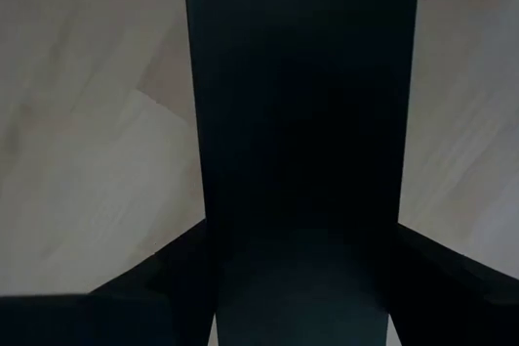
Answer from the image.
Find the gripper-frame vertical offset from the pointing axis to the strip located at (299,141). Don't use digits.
up: thirty-six millimetres
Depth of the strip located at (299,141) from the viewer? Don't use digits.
seventy-three millimetres
